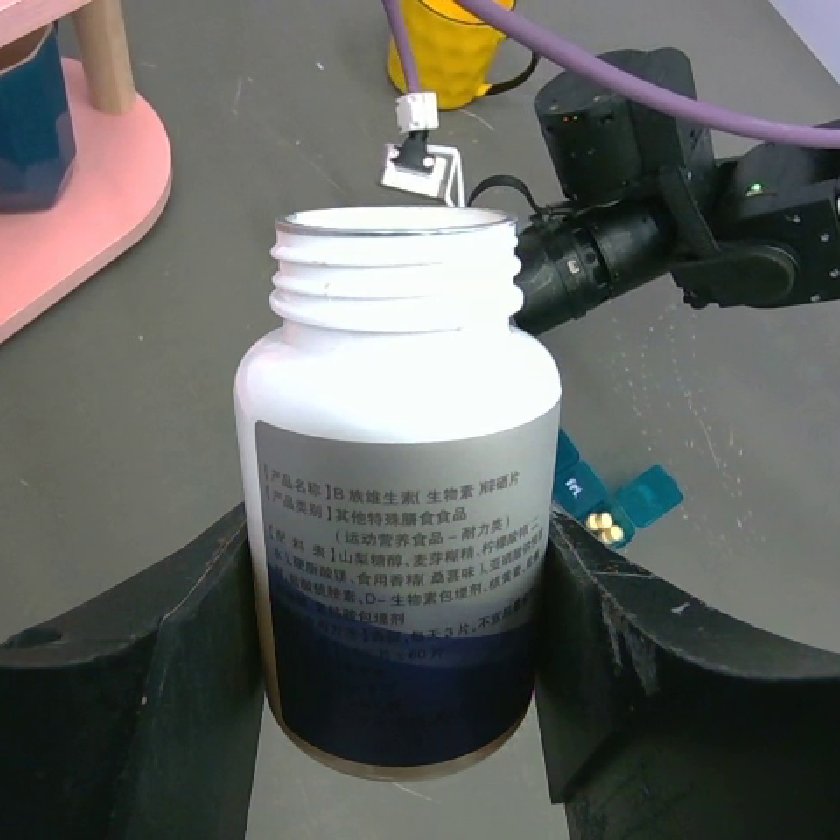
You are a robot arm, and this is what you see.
Teleop here, how wide is the white bottle so I can set the jaws?
Answer:
1.8in.
How long is the white bottle, as best you can tell?
Answer:
3.4in.
What's the distance from my viewpoint to the white bottle?
Answer:
3.4in.
